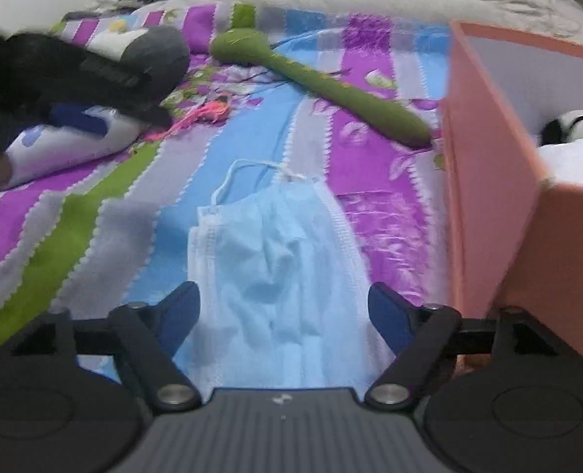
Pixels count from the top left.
- Is the camera more than 30 cm away from the spot at pixel (121, 146)? (yes/no)
- Yes.
- Which one is more distant from the lens: the light blue face mask @ (278, 252) or the penguin @ (159, 49)?
- The penguin.
- Give me the range from the camera to the black-and-white plush @ (579, 125).
- About 25.2 cm.
- How far does the camera sit from the spot at pixel (547, 298)?
- About 10.0 cm.
- Could you figure out which of the spot at pixel (550, 443) and the spot at pixel (271, 322) is farther away?
- The spot at pixel (271, 322).
- The spot at pixel (285, 324) — depth?
- About 18.8 cm.
- Compute the depth of the spot at pixel (247, 33) in camera coordinates.
- About 54.4 cm.
